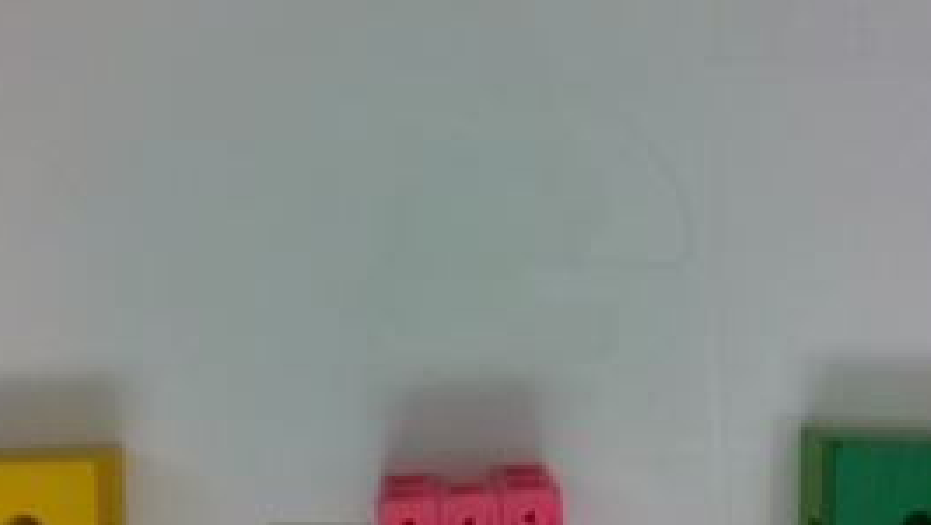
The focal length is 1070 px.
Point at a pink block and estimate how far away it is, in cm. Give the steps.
Position in the image: (411, 498)
Opposite edges: (379, 518), (435, 518)
Span in pixels = 435 − 379 = 56 px
True span ≈ 1.8 cm
Depth = focal length × true span / span in pixels = 1070 × 1.8 / 56 = 34.4 cm
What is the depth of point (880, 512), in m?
0.35
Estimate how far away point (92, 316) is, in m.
0.37
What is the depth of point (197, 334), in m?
0.37
